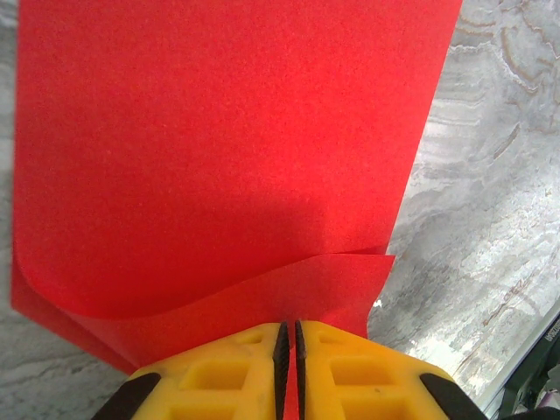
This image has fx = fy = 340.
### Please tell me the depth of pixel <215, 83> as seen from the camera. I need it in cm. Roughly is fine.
Pixel <215, 83> sits 6cm from the camera.

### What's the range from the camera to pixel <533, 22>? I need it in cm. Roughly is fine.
The picture puts pixel <533, 22> at a depth of 13cm.

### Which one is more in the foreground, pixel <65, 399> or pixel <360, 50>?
When pixel <65, 399> and pixel <360, 50> are compared by distance to the camera, the closer is pixel <65, 399>.

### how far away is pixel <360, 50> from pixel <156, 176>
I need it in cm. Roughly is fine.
distance from pixel <156, 176> to pixel <360, 50> is roughly 6cm

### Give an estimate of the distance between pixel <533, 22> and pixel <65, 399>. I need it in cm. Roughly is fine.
Taking depth into account, pixel <533, 22> and pixel <65, 399> are 19cm apart.

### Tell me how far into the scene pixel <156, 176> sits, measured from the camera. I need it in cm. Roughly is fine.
Looking through the camera, pixel <156, 176> is about 6cm away.

